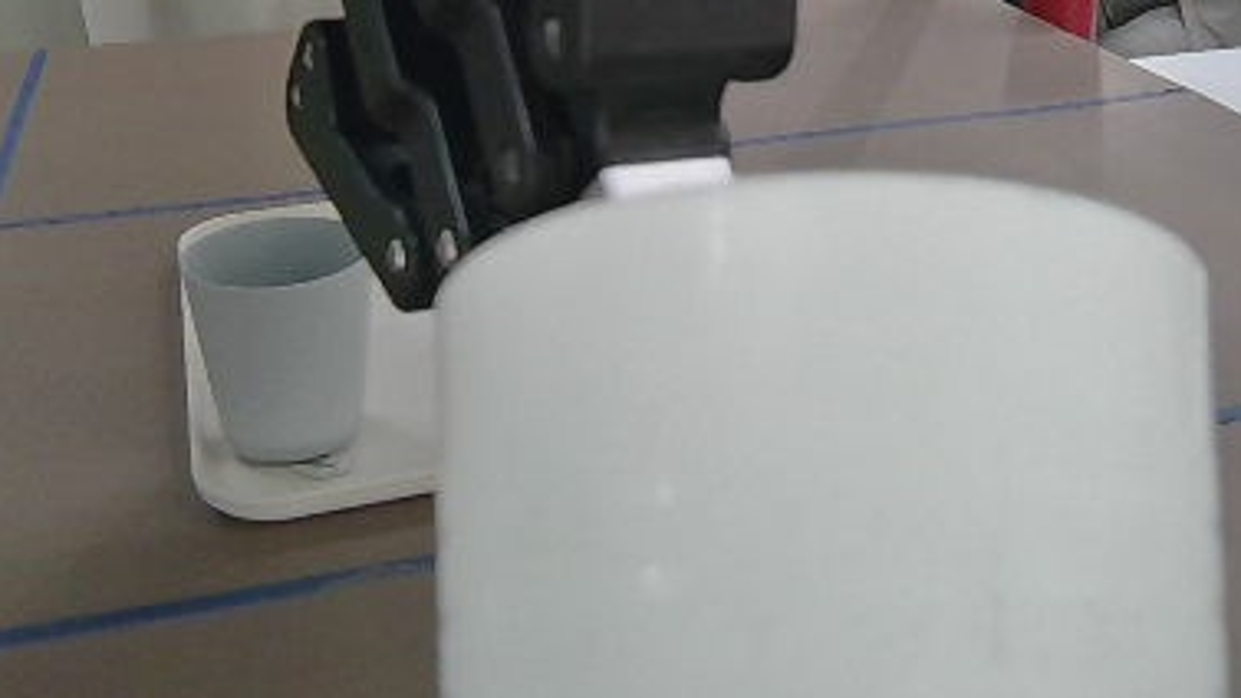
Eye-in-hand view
Query: How wide does the cup seen at (274,281) measure in centimeters?
Result: about 6.4 centimetres
Query: The cup seen at (274,281) is how far from the camera in centimeters?
Result: about 64.2 centimetres
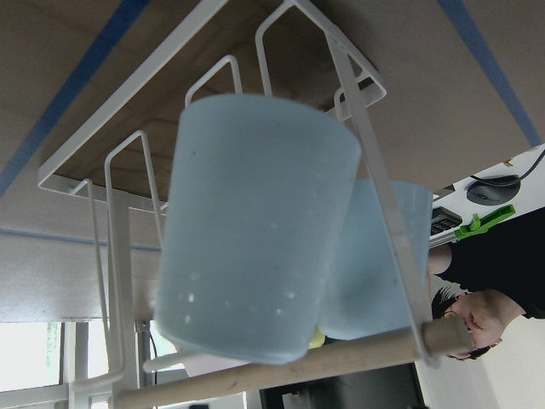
Query: The cup seen at (266,165) is how far from the camera in centimeters?
Result: about 12.9 centimetres
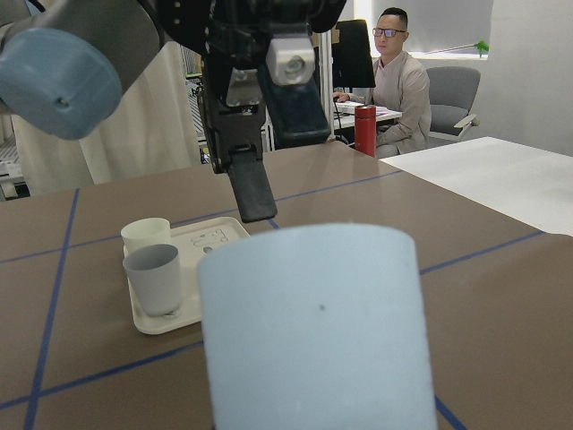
Query: The red bottle is how far from the camera in centimeters?
Result: about 123.5 centimetres
